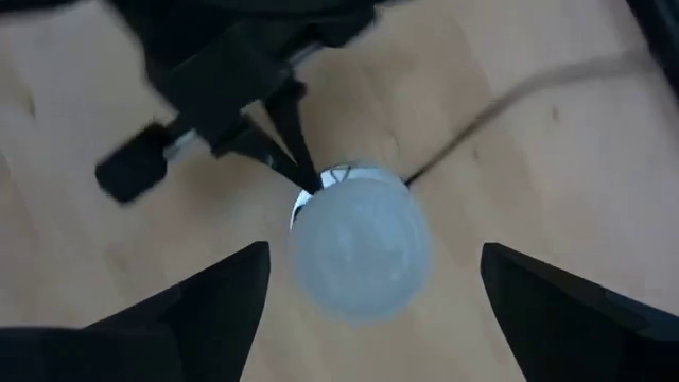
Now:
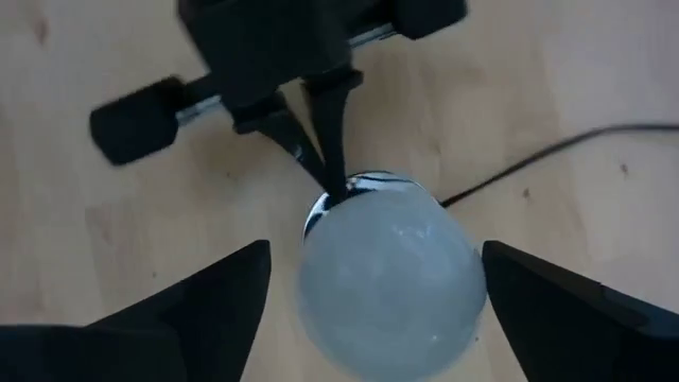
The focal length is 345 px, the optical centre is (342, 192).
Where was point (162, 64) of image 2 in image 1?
[140, 110]
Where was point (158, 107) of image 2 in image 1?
[145, 150]
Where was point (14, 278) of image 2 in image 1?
[53, 322]
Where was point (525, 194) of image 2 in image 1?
[476, 156]
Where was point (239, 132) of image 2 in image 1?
[217, 155]
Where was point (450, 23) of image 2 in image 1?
[369, 29]
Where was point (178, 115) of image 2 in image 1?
[165, 152]
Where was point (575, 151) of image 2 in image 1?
[511, 108]
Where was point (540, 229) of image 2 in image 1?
[496, 183]
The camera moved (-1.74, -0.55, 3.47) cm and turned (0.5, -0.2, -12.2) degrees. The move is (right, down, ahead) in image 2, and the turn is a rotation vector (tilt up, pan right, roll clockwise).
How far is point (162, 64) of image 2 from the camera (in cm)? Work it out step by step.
In image 1: (140, 110)
Lens distortion: small
Without the rotation = (140, 110) rotated by (-0.5, 0.2, 12.2) degrees = (164, 73)
Shift in y = 73 − 64 = 9 px, too small to triangulate
Depth ≈ 25.1 cm
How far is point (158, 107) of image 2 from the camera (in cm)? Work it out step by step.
In image 1: (145, 150)
Lens distortion: small
Without the rotation = (145, 150) rotated by (-0.5, 0.2, 12.2) degrees = (160, 113)
Shift in y = 113 − 107 = 6 px, too small to triangulate
Depth ≈ 16.5 cm
